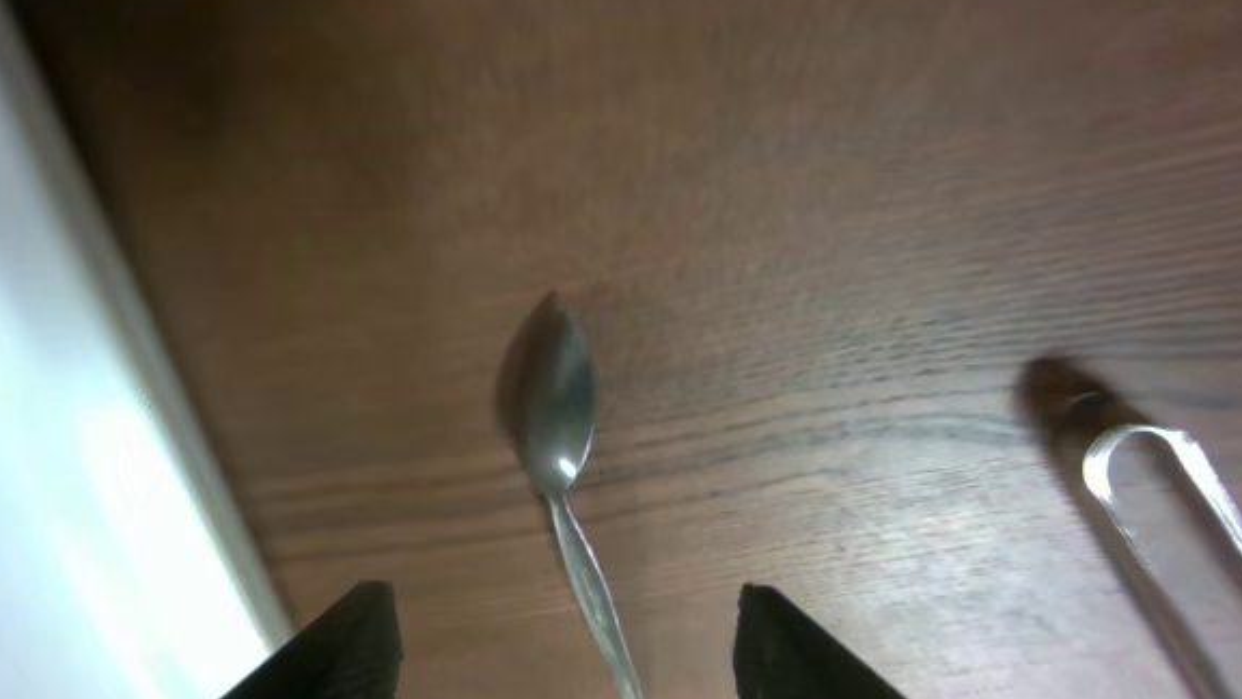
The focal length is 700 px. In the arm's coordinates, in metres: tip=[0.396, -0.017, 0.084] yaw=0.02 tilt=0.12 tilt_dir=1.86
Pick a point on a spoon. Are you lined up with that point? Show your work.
Spoon: pixel (548, 408)
Where the gripper would land: (571, 382)
Gap right in the image ≈ -0.006 m
Gap up in the image ≈ -0.008 m
Image right, in the arm's axes = (cos(yaw), sin(yaw)) = (cos(0.02), sin(0.02)) = (1.000, 0.020)
Image up, in the arm's axes = (-sin(yaw), cos(yaw)) = (-0.020, 1.000)
Move = gap right × image right + gap up × image up = -0.006 × (1.000, 0.020) + (-0.008) × (-0.020, 1.000) = (-0.006, -0.008) m
Goal = tip + move = (0.396, -0.017) + (-0.006, -0.008) = (0.390, -0.025) m
Distance to move = √((-0.006)² + (-0.008)²) = 0.010 m
Lined up (within 0.02 m)? 0.010 < 0.02, so yes
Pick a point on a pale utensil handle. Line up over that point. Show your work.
Pale utensil handle: pixel (581, 566)
Where the gripper would land: (571, 382)
Gap right in the image ≈ 0.004 m
Gap up in the image ≈ -0.057 m
Image right, in the arm's axes = (cos(yaw), sin(yaw)) = (cos(0.02), sin(0.02)) = (1.000, 0.020)
Image up, in the arm's axes = (-sin(yaw), cos(yaw)) = (-0.020, 1.000)
Move = gap right × image right + gap up × image up = 0.004 × (1.000, 0.020) + (-0.057) × (-0.020, 1.000) = (0.005, -0.057) m
Goal = tip + move = (0.396, -0.017) + (0.005, -0.057) = (0.401, -0.074) m
Distance to move = √(0.005² + (-0.057)²) = 0.057 m
Lined up before moving (within 0.02 m)? 0.057 ≥ 0.02, so no
